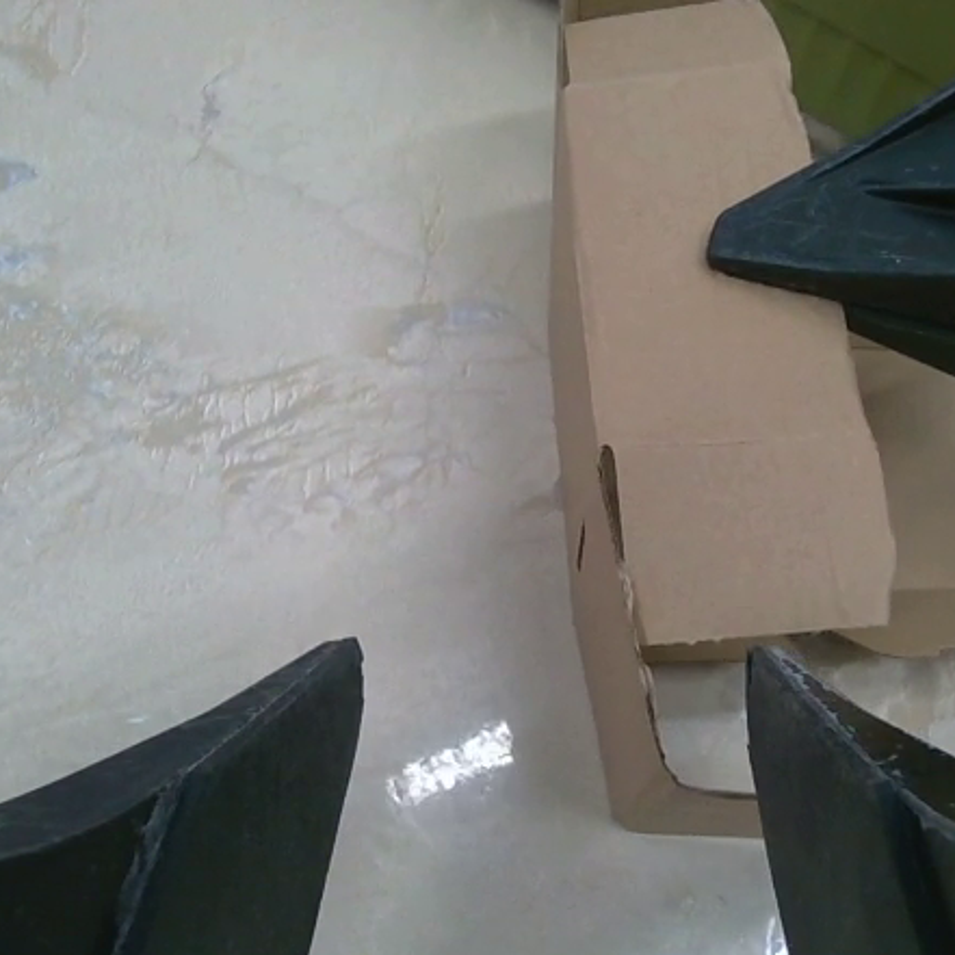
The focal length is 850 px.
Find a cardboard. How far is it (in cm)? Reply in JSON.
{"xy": [737, 507], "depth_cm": 16.9}
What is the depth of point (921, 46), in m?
0.320
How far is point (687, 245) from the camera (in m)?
0.193
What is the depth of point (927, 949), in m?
0.071
